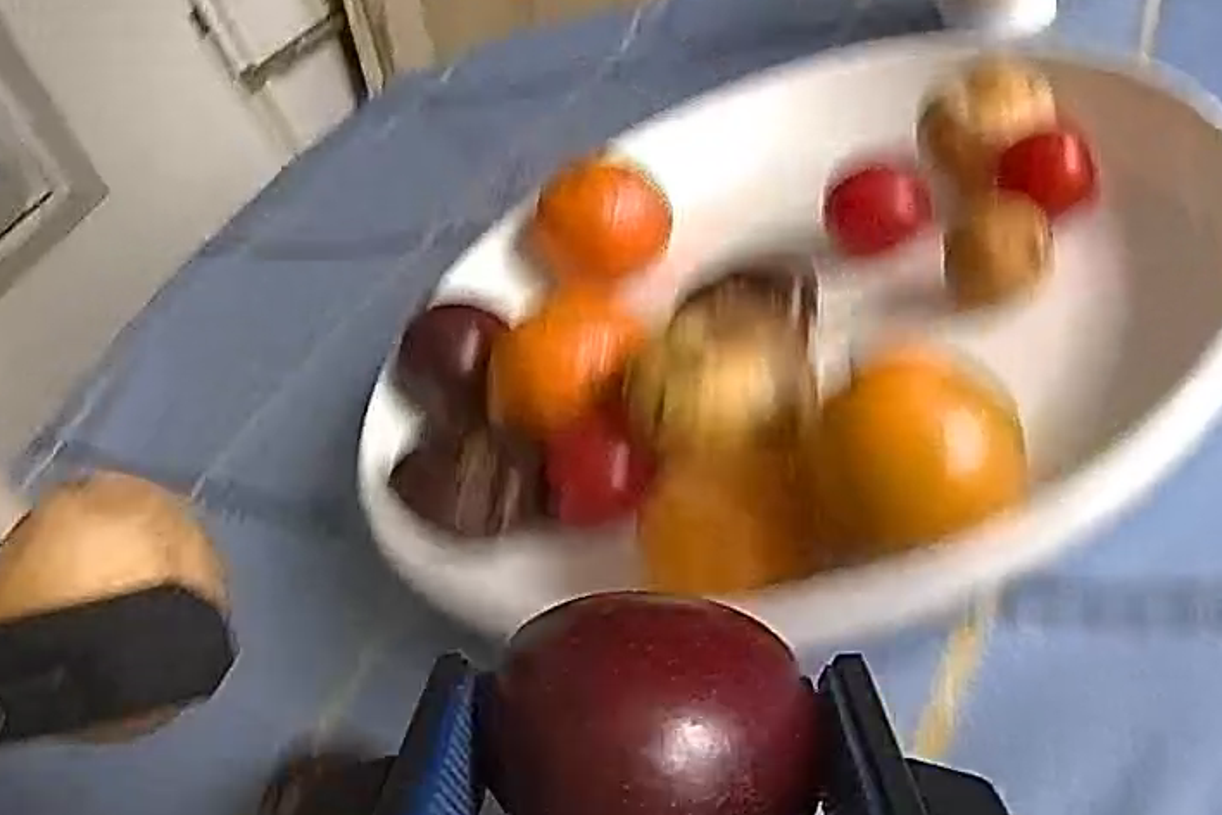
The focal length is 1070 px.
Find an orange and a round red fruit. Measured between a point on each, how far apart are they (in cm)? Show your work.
Orange: at (604, 225), depth: about 34.1 cm
Round red fruit: at (882, 201), depth: about 29.7 cm
Difference across the image: about 8.2 cm
Depth difference = 34.1 - 29.7 = 4.4 cm
Total distance = sqrt(difference across the image^2 + depth difference^2) = sqrt(8.2^2 + 4.4^2) = 9.3 cm
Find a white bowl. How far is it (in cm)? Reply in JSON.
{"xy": [1141, 334], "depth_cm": 24.1}
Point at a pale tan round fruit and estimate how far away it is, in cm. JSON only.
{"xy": [996, 99], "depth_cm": 30.1}
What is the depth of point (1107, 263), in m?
0.270
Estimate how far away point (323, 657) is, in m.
0.290
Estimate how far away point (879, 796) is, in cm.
9.4
